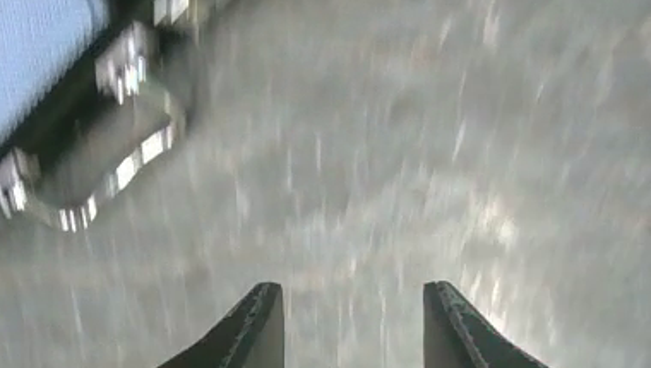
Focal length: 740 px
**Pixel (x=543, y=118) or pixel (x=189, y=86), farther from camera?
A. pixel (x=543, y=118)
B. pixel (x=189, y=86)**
B. pixel (x=189, y=86)

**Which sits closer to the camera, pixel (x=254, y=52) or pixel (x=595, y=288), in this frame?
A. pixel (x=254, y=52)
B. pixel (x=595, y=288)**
B. pixel (x=595, y=288)

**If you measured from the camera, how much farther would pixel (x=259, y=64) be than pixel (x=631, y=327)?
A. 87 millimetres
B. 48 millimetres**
A. 87 millimetres

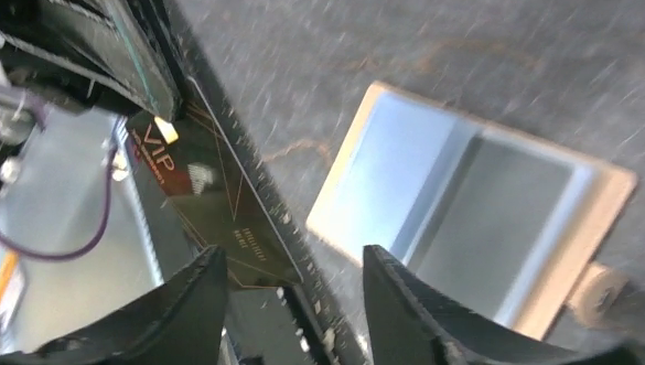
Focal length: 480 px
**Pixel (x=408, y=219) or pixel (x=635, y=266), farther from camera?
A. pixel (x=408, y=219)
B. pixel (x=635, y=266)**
A. pixel (x=408, y=219)

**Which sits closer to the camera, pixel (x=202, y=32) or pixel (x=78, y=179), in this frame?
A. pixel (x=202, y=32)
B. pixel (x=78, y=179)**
A. pixel (x=202, y=32)

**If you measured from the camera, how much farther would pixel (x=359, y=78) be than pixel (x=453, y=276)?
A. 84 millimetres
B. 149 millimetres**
A. 84 millimetres

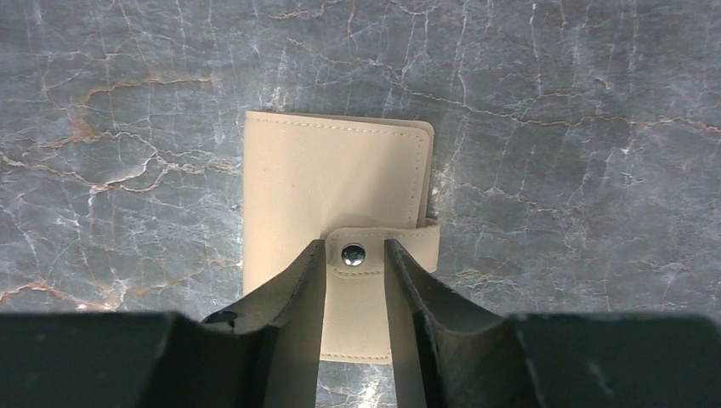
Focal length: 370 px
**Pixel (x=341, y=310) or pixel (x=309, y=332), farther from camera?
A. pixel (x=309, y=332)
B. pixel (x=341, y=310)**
B. pixel (x=341, y=310)

